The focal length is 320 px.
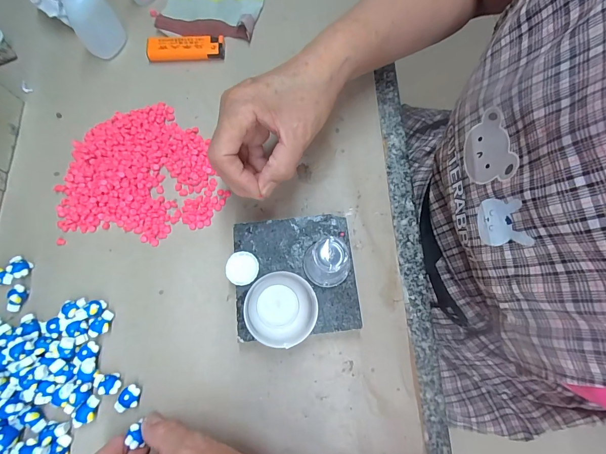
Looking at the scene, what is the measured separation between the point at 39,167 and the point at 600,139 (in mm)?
436

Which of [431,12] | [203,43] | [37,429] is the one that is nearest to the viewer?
[37,429]

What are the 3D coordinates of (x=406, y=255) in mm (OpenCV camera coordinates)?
(95, 26, 297)

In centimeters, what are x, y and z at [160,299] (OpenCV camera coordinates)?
(-12.2, 6.2, 27.7)

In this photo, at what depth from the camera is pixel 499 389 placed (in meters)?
0.321

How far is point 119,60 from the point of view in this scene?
1.147 ft

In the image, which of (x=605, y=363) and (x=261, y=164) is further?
(x=261, y=164)

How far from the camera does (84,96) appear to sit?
0.343 metres

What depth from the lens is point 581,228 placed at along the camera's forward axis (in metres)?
0.168

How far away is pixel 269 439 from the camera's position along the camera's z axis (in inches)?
9.69

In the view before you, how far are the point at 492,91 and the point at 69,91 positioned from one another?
40.3cm

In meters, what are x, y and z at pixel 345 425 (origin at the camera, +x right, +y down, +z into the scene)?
(0.032, 0.153, 0.248)

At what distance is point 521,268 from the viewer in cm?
20.5

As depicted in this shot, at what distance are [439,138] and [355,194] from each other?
6.61 inches

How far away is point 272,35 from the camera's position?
0.366 meters

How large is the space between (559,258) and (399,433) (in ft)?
0.556

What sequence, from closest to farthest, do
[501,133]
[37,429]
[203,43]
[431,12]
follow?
[501,133], [37,429], [431,12], [203,43]

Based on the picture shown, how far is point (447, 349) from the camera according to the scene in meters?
0.347

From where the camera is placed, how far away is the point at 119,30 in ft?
1.132

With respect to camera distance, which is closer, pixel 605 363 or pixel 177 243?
pixel 605 363

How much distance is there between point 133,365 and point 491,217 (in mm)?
295

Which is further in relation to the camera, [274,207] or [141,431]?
[274,207]

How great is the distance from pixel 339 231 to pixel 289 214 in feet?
0.172
